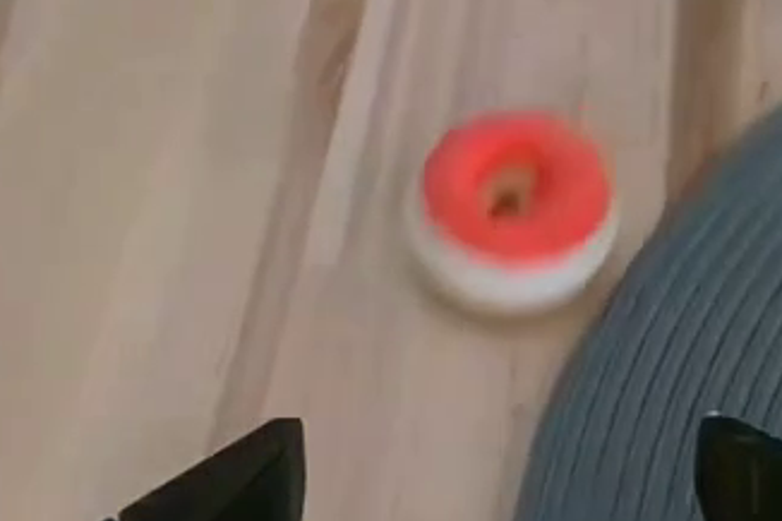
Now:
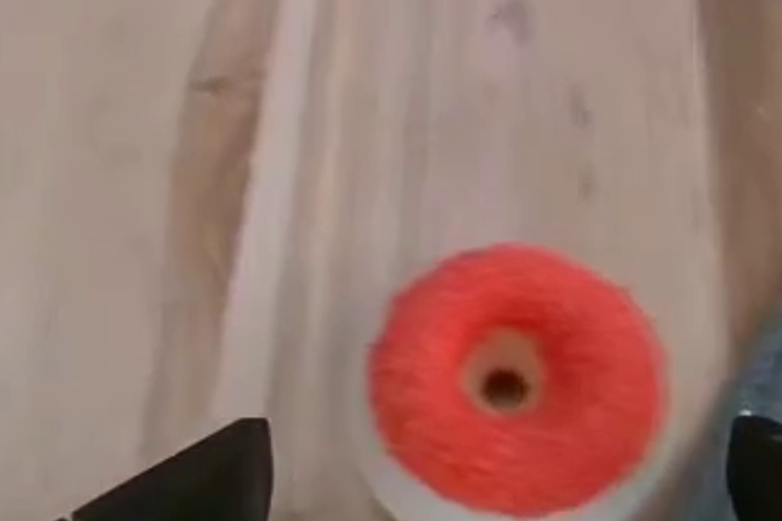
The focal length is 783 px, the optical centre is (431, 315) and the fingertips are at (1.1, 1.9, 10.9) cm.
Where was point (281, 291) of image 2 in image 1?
[365, 141]
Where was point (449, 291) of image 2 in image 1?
[479, 136]
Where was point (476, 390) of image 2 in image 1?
[490, 201]
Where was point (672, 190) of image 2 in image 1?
[641, 100]
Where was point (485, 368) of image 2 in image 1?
[498, 188]
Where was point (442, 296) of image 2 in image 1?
[474, 138]
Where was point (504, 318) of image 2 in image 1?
[513, 156]
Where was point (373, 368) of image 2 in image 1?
[425, 178]
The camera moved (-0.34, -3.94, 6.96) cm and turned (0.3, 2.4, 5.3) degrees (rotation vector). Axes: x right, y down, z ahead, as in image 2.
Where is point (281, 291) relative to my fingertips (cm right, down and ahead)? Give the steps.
Match in image 1: (365, 141)
Lens distortion: small
With the camera's turn undone = (365, 141) rotated by (-0.3, -2.4, -5.3) degrees = (316, 153)
Disparity in y = 153 - 291 = -138 px
Pixels from centre = 153 - 315 = -162 px
Depth = (focal length * move down - pixels from centre * move ahead) / disparity = (783 * (-3.94) - (-162) * 6.96) / (-138) = (-3085.02 - (-1127.52)) / (-138) = -1957.5 / (-138) = 14.2 cm
Right of the camera = (x - centre x) * depth / focal length = (281 - 431) * 14.2 / 783 = -2.7 cm
Down from the camera = (y - centre y) * depth / focal length = (291 - 315) * 14.2 / 783 = -0.4 cm
From the fingertips = (right, down, depth) - fingertips = (-2.7, -0.4, 14.2) - (1.1, 1.9, 10.9) = (-3.8, -2.3, 3.3) cm
If I closed now, would that point be between the fingertips? no
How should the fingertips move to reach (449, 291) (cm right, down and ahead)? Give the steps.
Match in image 1: (479, 136)
Lens distortion: small
With the camera's turn undone = (479, 136) rotated by (-0.3, -2.4, -5.3) degrees = (430, 138)
Disparity in y = 138 - 291 = -153 px
Pixels from centre = 138 - 315 = -177 px
Depth = (focal length * move down - pixels from centre * move ahead) / disparity = (783 * (-3.94) - (-177) * 6.96) / (-153) = (-3085.02 - (-1231.92)) / (-153) = -1853.1 / (-153) = 12.1 cm
Right of the camera = (x - centre x) * depth / focal length = (449 - 431) * 12.1 / 783 = 0.3 cm
Down from the camera = (y - centre y) * depth / focal length = (291 - 315) * 12.1 / 783 = -0.4 cm
From the fingertips = (right, down, depth) - fingertips = (0.3, -0.4, 12.1) - (1.1, 1.9, 10.9) = (-0.8, -2.3, 1.2) cm
If I closed now, would that point be between the fingertips? no
